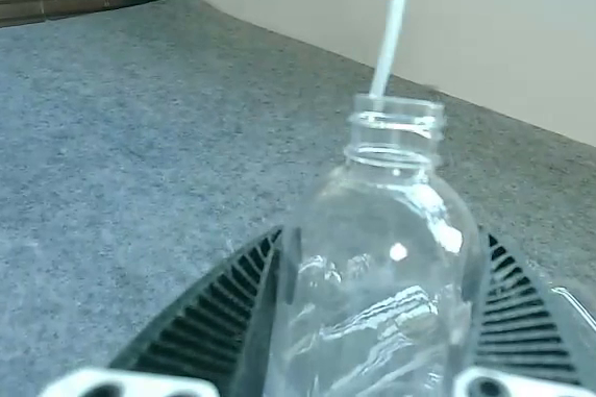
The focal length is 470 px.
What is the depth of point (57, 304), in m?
0.252
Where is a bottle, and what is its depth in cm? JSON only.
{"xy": [381, 269], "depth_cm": 10.1}
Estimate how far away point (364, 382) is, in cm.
9.9
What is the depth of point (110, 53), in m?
0.539
